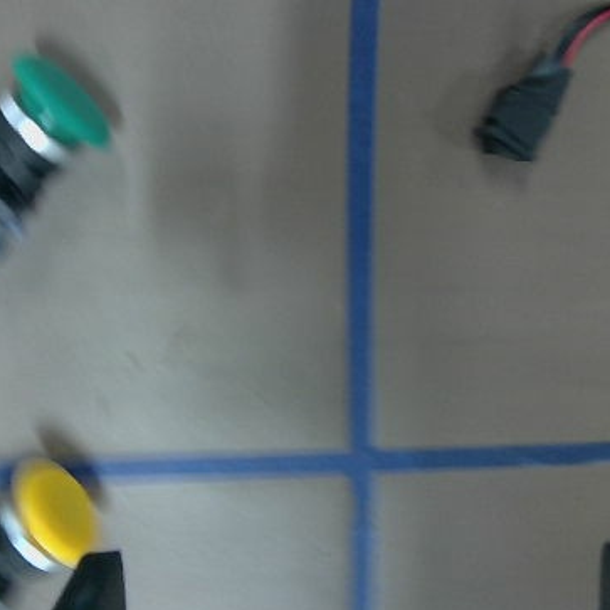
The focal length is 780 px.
**If the items were listed from top to bottom as they appear in the image, would the green button at pixel (61,106) come before the yellow-capped button at pixel (52,504)?**
yes

**If the green button at pixel (61,106) were dragged vertically to the bottom of the photo, would the bottom-left quarter contain it?**
yes

